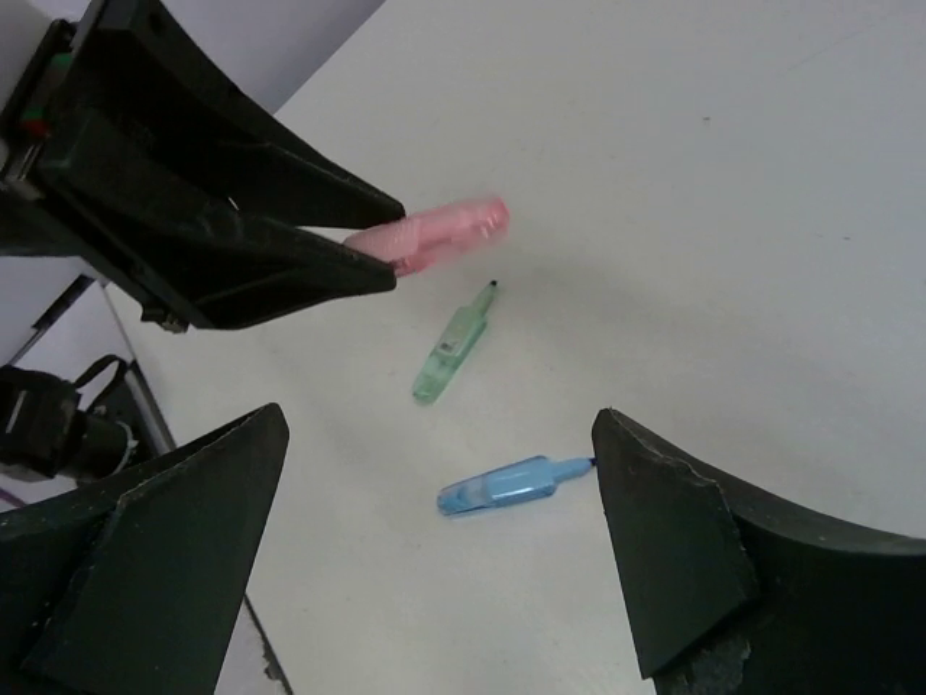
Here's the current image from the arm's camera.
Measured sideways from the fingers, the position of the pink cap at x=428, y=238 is 8 mm to the left.
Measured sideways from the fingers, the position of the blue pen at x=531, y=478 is 51 mm to the right.
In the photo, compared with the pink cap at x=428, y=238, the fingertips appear lower.
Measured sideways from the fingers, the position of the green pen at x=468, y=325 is 8 mm to the right.
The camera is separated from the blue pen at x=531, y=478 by 377 mm.
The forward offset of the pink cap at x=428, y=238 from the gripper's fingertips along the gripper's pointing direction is 99 mm.
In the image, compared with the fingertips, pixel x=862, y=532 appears lower.
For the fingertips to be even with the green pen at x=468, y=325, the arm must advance 224 mm.
